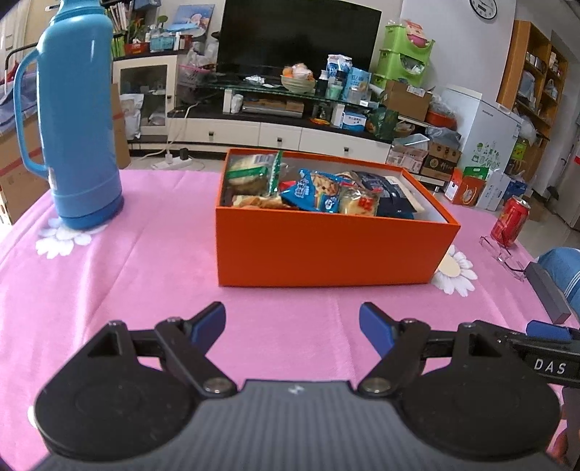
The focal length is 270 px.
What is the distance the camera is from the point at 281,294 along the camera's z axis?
0.30 metres

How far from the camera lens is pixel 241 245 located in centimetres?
26.4

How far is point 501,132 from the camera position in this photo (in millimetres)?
1480

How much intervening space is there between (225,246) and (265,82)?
1.58 metres

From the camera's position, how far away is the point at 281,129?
1.47m

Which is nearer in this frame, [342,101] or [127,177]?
[127,177]

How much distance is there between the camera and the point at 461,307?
32.5 cm

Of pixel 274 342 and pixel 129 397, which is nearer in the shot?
pixel 129 397

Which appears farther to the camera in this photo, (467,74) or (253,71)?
(467,74)

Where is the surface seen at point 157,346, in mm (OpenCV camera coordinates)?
(-52, 39, 83)

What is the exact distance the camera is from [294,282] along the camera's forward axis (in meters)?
0.30

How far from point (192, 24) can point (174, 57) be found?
49.9 centimetres

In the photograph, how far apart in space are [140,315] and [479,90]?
2.82m

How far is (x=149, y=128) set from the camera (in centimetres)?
145.7

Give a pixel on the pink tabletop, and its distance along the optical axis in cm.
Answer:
(145, 283), 27.3 cm

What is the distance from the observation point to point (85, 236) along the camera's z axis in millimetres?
310

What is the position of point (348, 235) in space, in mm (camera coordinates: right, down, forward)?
(51, -5, 270)

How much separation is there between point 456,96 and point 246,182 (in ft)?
6.76
